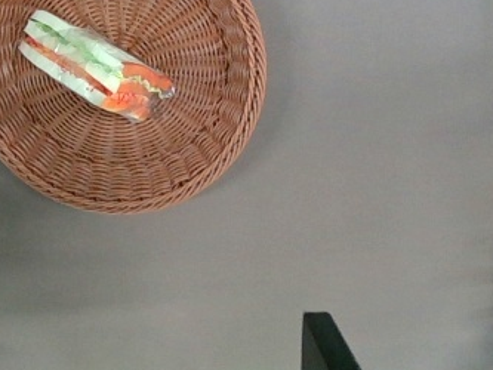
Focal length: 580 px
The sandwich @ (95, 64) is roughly 53 millimetres across.
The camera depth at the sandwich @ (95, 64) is 500 millimetres.
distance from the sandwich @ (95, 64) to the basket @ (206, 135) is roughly 154 millimetres
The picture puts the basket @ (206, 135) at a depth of 604 millimetres.
